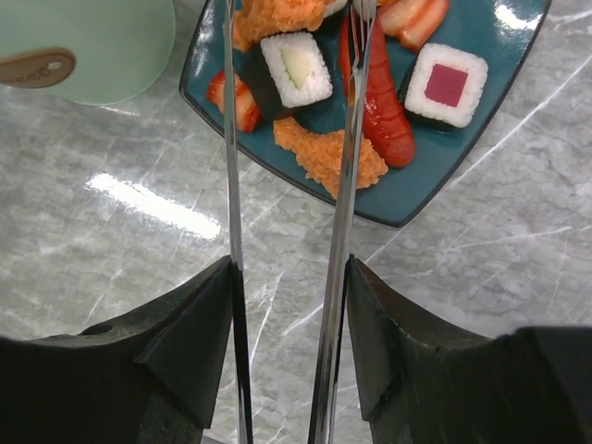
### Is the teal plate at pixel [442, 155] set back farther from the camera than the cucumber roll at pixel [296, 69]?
yes

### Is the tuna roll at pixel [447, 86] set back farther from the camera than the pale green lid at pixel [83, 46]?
yes

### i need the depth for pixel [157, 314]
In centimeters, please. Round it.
9 cm from the camera.

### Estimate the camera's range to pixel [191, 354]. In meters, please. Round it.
About 0.09 m from the camera.

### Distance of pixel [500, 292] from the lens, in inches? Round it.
11 in, roughly.

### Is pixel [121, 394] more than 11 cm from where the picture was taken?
no

